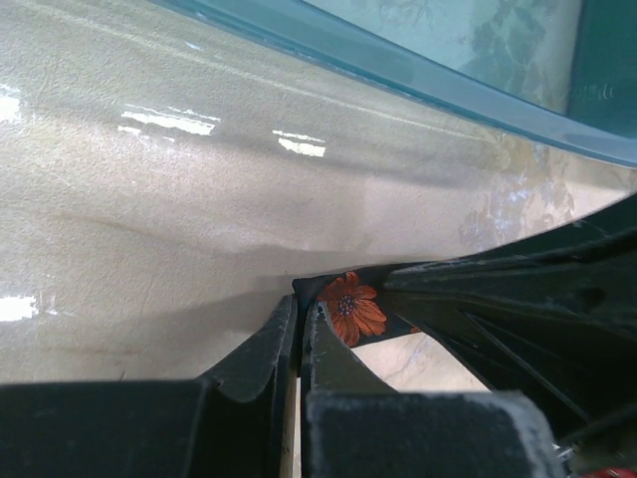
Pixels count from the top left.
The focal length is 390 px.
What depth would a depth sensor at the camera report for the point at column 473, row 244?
231 mm
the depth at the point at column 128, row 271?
135 mm
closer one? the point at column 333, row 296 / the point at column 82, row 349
the point at column 82, row 349
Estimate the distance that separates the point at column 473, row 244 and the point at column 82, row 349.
202 mm
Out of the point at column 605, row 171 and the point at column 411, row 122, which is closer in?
the point at column 411, row 122
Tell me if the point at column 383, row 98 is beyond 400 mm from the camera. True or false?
false
